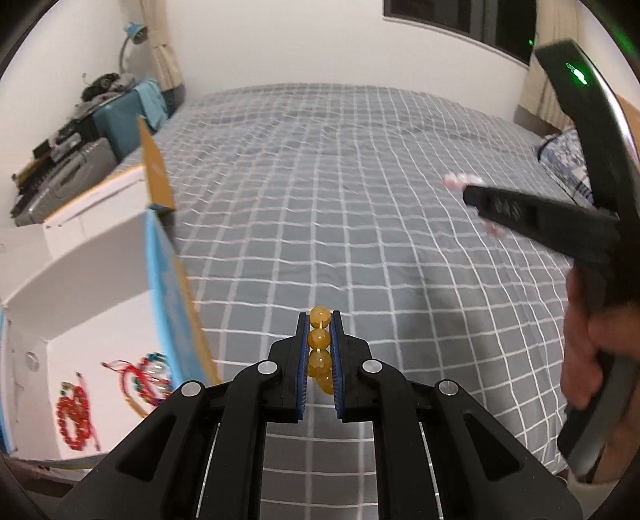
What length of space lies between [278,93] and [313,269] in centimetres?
91.3

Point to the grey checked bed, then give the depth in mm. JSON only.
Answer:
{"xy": [320, 192], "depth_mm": 446}

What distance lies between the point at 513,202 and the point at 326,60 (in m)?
1.128

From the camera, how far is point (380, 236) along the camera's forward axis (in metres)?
0.365

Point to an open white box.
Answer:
(80,304)

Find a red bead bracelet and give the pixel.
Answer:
(74,416)

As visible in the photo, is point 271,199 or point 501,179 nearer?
point 271,199

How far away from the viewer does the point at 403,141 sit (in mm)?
656

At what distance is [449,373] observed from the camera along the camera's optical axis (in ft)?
0.754

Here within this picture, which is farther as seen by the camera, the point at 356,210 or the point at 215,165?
the point at 215,165

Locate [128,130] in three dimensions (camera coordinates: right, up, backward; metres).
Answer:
(-0.763, 0.533, -0.657)

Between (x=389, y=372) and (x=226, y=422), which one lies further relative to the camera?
(x=389, y=372)

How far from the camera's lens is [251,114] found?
2.509 ft

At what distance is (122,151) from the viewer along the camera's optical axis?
661mm

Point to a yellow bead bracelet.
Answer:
[320, 340]

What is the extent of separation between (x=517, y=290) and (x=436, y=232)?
172mm

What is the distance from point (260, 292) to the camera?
11.65 inches

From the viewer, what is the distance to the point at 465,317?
0.274m

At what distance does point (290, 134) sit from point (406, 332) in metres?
0.638

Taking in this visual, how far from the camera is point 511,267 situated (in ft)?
1.067

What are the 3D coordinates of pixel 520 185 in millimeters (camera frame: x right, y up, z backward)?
(618, 237, -538)
